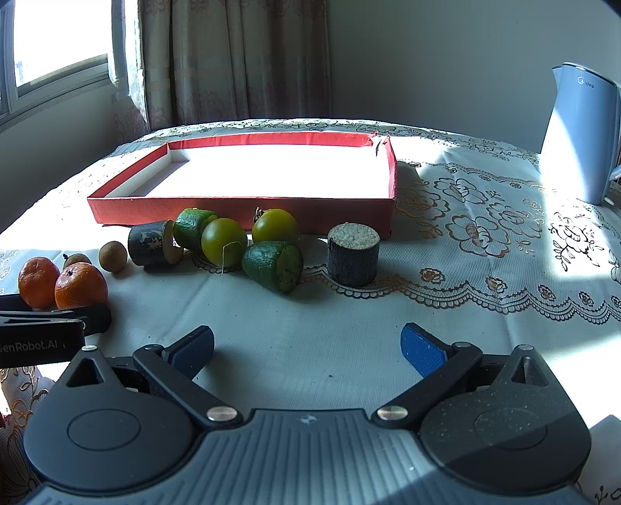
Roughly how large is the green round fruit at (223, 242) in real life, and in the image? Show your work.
Actual size ≈ 3.3 cm
Endpoints: (214, 264), (233, 219)
Apparent size = √((233 - 214)² + (264 - 219)²) = 49 px
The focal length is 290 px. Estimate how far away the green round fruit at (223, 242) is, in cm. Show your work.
Depth = focal length · actual size / apparent size = 290 · 3.3 / 49 = 19.5 cm
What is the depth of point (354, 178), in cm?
31.3
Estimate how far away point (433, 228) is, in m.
0.239
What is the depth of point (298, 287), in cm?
19.0
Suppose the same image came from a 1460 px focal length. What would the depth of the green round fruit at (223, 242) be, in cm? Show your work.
Depth = focal length · actual size / apparent size = 1460 · 3.3 / 49 = 98.3 cm
